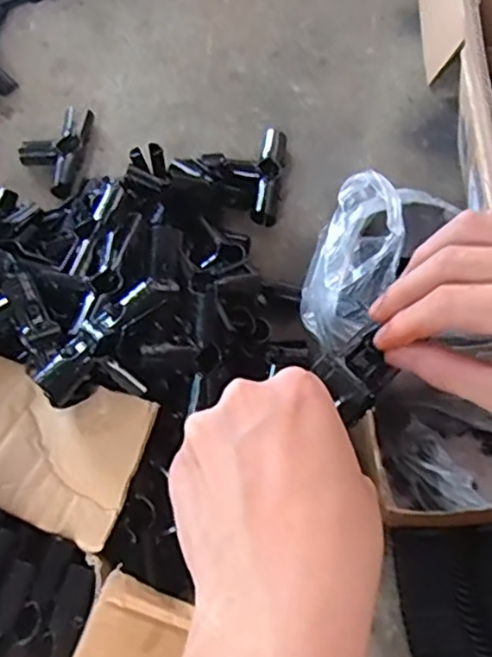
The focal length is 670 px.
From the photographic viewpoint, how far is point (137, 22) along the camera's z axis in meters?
1.031

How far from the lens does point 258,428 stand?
10.24 inches

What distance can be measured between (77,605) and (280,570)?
394 millimetres

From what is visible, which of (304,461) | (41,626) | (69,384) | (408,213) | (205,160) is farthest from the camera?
(205,160)

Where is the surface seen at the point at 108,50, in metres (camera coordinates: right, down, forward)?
(-0.209, -0.422, 1.005)

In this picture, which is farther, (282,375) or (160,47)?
(160,47)

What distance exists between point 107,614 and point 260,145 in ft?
1.947

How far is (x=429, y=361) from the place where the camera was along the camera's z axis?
328mm

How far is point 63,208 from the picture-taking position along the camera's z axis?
836 mm

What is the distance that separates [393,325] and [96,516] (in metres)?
0.367

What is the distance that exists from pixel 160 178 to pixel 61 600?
1.602 ft

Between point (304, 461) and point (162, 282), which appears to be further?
point (162, 282)

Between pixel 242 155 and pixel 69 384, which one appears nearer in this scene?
pixel 69 384

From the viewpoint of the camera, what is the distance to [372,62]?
949mm

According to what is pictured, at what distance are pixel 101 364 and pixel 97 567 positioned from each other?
17.0 cm

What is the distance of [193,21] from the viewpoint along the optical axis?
1029 millimetres

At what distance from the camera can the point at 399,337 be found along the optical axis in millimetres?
328

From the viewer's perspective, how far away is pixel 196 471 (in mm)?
264

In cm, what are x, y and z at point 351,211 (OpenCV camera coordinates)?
(11.6, -12.9, 72.7)

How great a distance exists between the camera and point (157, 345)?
2.034ft

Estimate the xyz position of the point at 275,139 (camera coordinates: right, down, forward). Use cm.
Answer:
(4.0, -25.2, 88.1)

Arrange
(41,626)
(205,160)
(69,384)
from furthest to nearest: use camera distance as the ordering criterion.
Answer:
(205,160)
(69,384)
(41,626)

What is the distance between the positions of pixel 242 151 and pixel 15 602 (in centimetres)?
61.5
